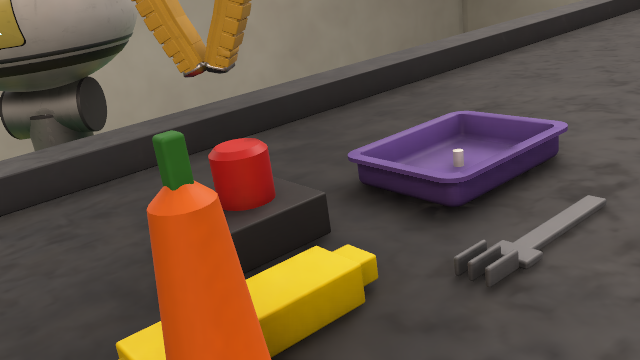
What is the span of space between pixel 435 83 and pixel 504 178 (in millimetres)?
460

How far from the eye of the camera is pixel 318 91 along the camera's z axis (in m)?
0.861

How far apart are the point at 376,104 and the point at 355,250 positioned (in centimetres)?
50.8

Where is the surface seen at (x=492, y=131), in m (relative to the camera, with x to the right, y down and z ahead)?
(0.179, -0.050, 0.627)

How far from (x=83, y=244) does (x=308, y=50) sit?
447.7 cm

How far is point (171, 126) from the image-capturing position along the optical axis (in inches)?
28.96

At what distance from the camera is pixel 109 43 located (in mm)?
919

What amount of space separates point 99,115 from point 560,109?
720mm

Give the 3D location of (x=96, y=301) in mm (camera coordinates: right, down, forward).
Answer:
(-157, 85, 425)

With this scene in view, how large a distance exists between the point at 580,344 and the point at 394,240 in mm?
166

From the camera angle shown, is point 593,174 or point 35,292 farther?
point 593,174

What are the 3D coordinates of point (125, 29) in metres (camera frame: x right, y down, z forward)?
(-0.304, -0.235, 0.945)

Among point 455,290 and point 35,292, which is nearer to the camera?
point 455,290

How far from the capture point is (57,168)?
0.653 m

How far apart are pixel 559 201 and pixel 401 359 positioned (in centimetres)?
23.0

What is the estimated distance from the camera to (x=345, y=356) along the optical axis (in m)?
0.328

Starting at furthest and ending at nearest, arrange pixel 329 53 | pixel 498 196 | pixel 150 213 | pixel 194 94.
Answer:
pixel 329 53
pixel 194 94
pixel 498 196
pixel 150 213

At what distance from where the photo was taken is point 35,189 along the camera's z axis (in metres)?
0.642

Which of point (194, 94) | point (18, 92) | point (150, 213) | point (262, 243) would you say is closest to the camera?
point (150, 213)

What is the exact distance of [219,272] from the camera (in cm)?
23.6

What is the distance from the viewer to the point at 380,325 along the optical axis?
351mm

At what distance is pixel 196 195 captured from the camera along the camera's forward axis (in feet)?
0.761

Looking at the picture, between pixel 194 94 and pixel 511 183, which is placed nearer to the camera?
pixel 511 183
